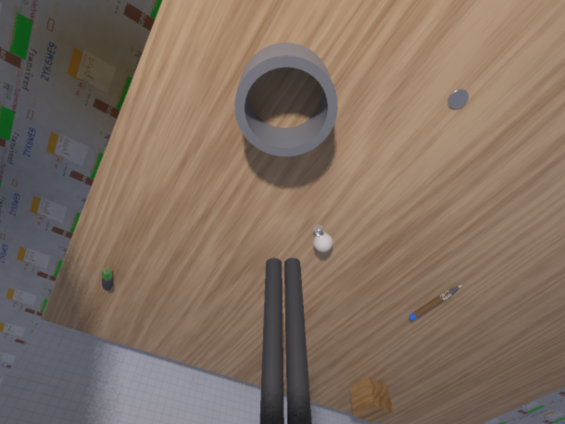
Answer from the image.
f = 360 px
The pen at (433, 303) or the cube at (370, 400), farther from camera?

the cube

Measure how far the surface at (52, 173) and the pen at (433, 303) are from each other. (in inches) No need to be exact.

57 inches

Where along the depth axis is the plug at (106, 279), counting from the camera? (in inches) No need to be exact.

20 inches

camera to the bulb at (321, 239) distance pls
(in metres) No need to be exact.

0.46 metres

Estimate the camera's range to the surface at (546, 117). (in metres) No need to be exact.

0.38 metres

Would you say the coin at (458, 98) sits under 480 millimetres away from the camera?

yes

